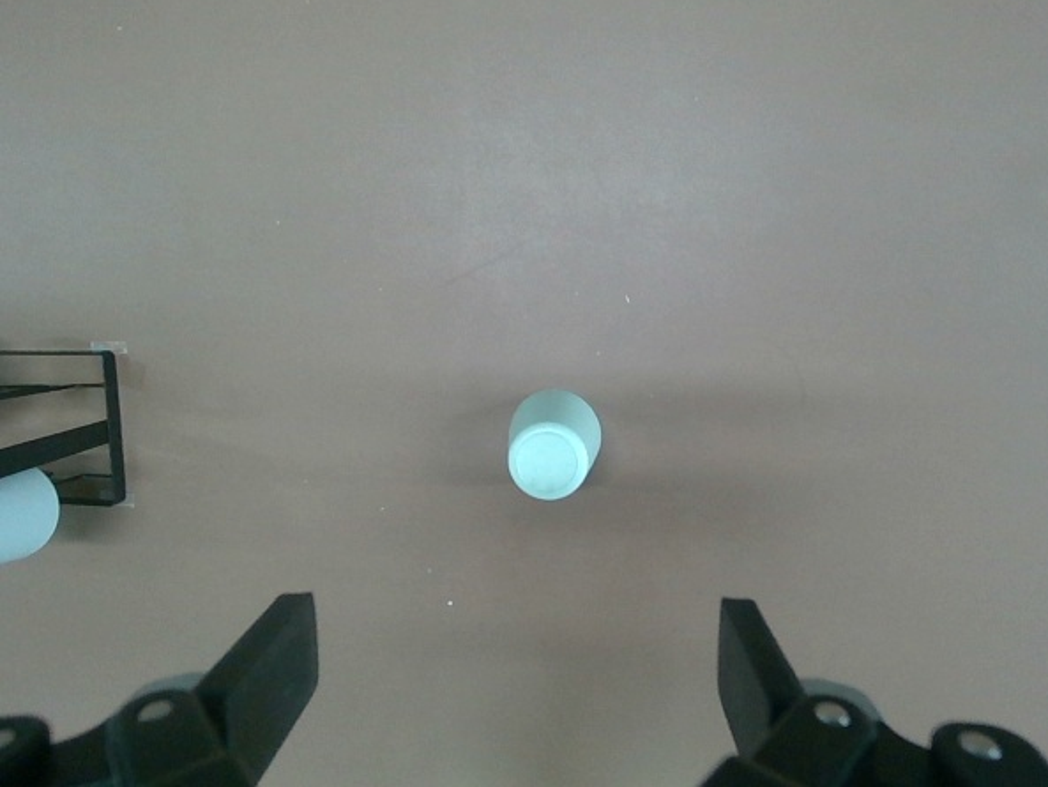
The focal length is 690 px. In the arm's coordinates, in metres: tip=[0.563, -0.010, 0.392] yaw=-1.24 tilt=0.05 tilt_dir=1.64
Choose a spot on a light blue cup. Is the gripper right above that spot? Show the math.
Light blue cup: at (555, 428)
Going straight down, the gripper lands at: (576, 388)
Gap right in the image: about -0.012 m
Gap up in the image: about -0.017 m
Image right, in the arm's axes = (cos(yaw), sin(yaw)) = (cos(-1.24), sin(-1.24)) = (0.325, -0.946)
Image up, in the arm's axes = (-sin(yaw), cos(yaw)) = (0.946, 0.325)
Move = gap right * image right + gap up * image up = -0.012 * (0.325, -0.946) + (-0.017) * (0.946, 0.325) = (-0.020, 0.006) m
New position = tip + move = (0.563, -0.010) + (-0.020, 0.006) = (0.543, -0.004) m
Length of the move = sqrt((-0.020)^2 + 0.006^2) = 0.021 m
Lined up (within 0.02 m)? 0.021 >= 0.02, so no
